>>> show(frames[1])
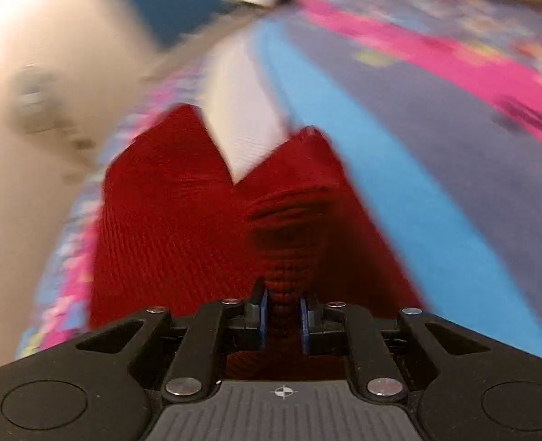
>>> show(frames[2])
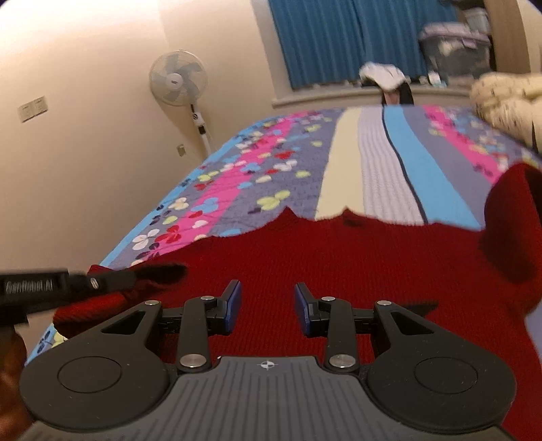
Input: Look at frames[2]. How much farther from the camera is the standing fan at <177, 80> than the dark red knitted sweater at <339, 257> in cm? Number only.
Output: 116.4
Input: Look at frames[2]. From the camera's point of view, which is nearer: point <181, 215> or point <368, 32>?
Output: point <181, 215>
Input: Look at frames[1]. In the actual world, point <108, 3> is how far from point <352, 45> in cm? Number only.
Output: 210.3
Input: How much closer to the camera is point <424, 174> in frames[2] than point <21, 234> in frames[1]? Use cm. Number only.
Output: 96.6
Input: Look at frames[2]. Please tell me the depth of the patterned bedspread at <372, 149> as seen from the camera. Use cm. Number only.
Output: 67.0
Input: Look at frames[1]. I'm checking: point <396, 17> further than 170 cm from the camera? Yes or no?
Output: no
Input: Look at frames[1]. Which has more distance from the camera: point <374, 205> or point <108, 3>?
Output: point <108, 3>
